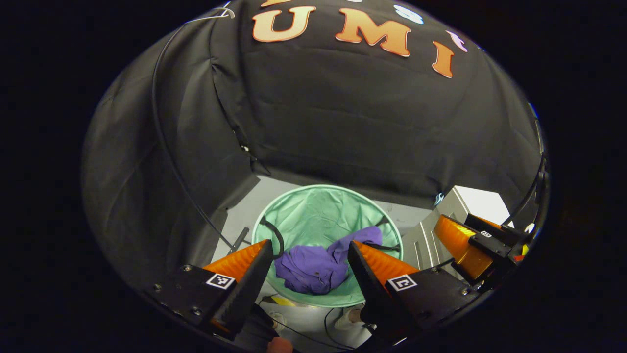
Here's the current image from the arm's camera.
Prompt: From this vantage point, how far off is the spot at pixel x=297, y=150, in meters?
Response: around 0.901 meters

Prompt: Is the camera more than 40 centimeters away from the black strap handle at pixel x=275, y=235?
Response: no

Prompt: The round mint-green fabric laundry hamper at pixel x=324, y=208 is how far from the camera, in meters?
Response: around 0.484 meters

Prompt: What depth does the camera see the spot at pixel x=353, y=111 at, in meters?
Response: around 0.686 meters

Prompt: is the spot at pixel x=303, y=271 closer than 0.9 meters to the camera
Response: yes

